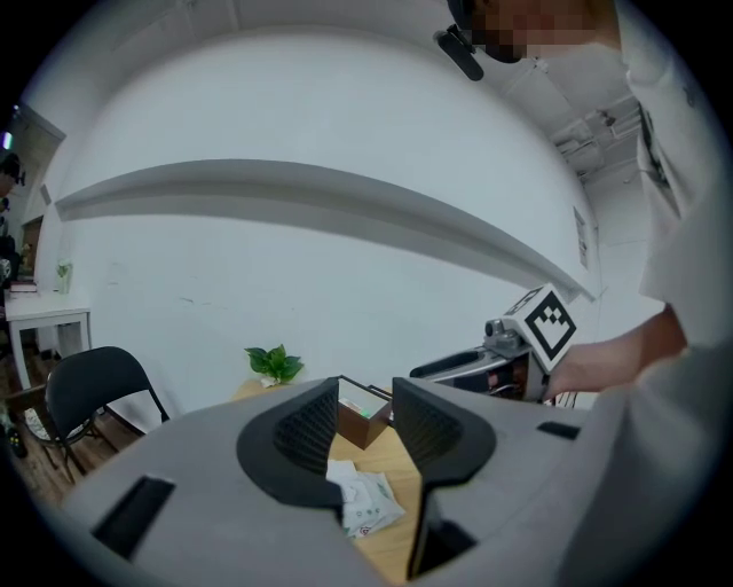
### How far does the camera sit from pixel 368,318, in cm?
Approx. 67.1 centimetres

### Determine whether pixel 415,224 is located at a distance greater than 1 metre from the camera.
No

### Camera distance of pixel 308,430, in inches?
Approx. 2.9 inches

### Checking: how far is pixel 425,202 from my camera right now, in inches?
Approx. 22.8 inches

